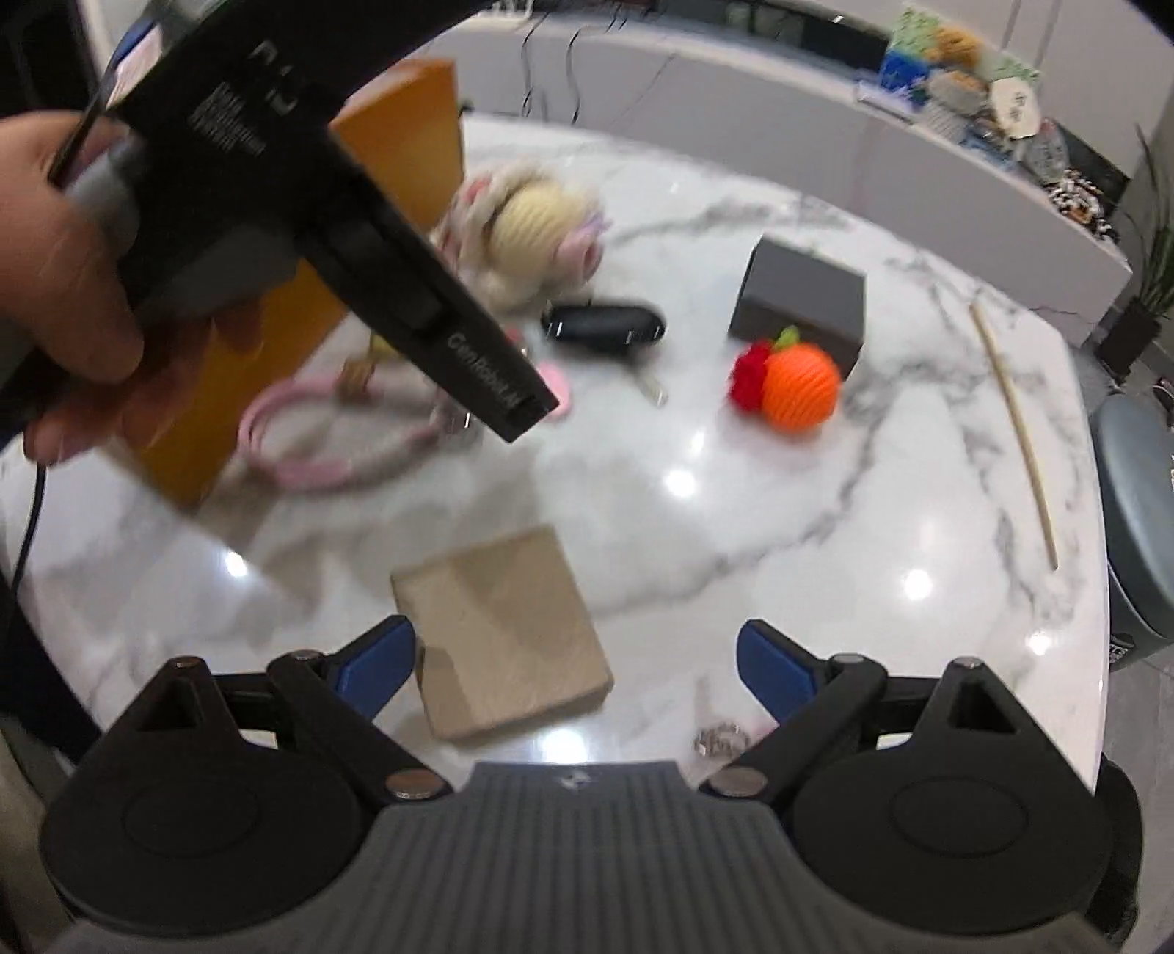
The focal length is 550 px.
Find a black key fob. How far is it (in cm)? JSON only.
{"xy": [617, 329], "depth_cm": 27.1}
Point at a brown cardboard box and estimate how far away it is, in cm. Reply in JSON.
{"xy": [401, 124], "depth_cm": 26.4}
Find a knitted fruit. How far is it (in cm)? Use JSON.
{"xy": [800, 392], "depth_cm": 23.9}
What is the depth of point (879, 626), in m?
0.218
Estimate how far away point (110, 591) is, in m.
0.209
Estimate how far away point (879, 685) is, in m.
0.078
